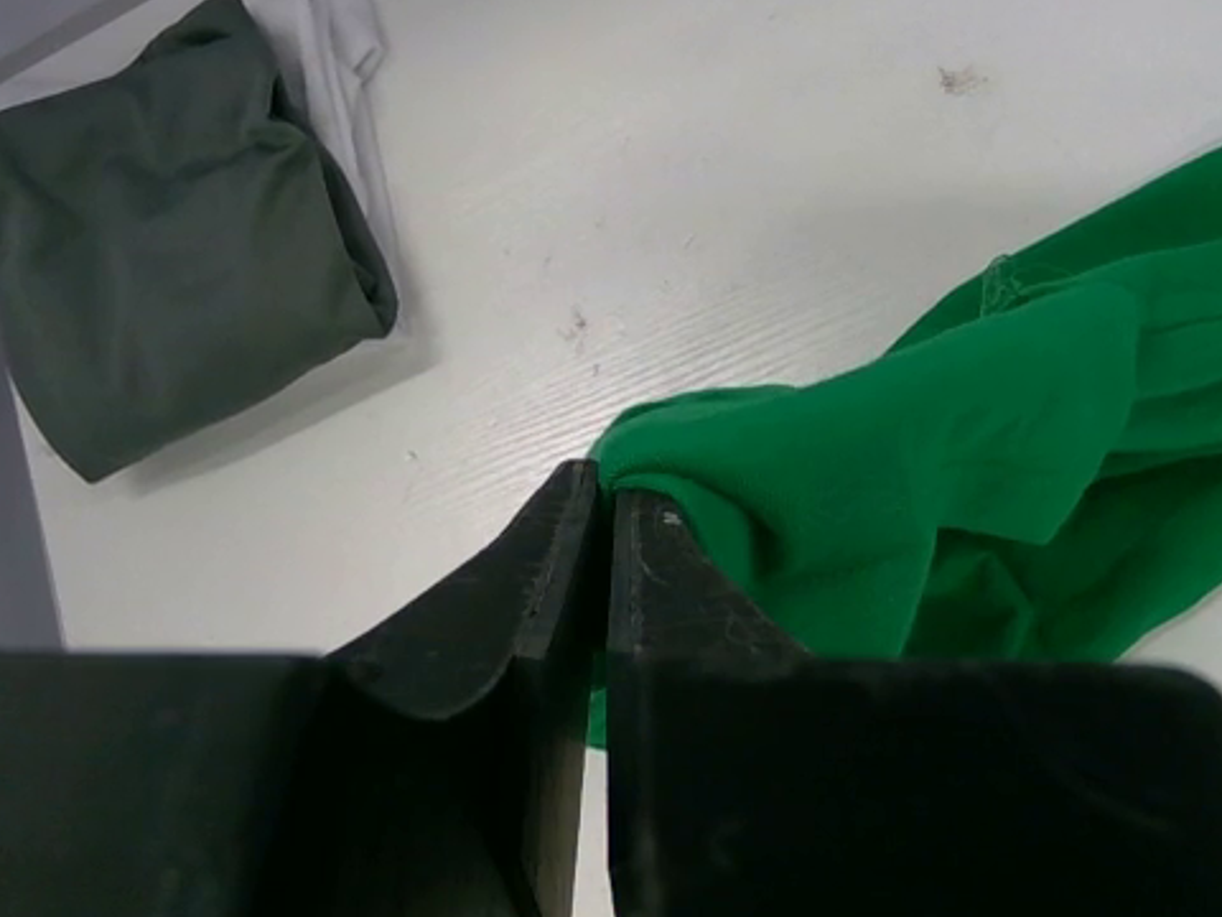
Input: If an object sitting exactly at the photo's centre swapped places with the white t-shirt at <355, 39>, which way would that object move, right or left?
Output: left
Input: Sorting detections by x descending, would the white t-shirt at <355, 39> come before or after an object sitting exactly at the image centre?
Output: after
